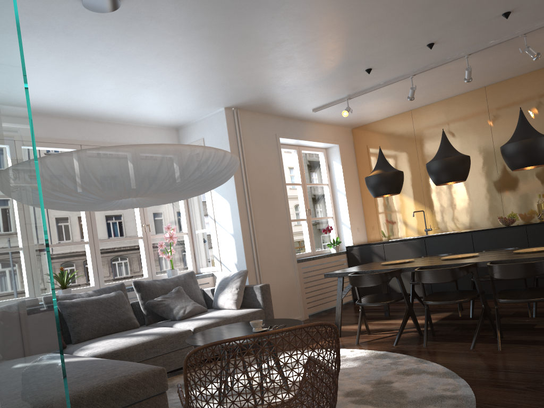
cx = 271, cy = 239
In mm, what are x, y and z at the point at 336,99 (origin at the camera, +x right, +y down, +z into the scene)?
(815, -1786, 5983)

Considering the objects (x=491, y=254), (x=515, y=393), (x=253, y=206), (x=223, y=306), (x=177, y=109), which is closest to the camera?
(x=515, y=393)

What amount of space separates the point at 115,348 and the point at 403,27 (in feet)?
12.0

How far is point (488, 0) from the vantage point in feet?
12.6

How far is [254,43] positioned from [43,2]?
1677 millimetres

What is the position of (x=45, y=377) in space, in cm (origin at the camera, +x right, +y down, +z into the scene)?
(-60, 36, 124)

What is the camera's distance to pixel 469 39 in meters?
4.61

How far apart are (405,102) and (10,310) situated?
6256 mm

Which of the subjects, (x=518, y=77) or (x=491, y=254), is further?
(x=518, y=77)

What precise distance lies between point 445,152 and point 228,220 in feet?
8.61

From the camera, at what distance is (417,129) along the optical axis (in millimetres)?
7036

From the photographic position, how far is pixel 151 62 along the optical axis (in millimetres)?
4132

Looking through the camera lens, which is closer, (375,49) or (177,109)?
(375,49)

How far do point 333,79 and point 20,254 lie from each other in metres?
4.58

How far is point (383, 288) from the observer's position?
5682 millimetres

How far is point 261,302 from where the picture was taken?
500 centimetres

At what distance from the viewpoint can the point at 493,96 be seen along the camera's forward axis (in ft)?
20.7

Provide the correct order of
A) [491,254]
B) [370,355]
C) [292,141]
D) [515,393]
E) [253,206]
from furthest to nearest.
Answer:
[292,141], [253,206], [491,254], [370,355], [515,393]

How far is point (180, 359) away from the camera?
4.13 m

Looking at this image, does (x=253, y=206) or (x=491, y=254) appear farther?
(x=253, y=206)

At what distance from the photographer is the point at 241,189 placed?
5.74 m

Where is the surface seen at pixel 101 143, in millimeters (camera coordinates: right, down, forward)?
(-1987, -1113, 5466)

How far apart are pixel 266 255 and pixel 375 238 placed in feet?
8.08
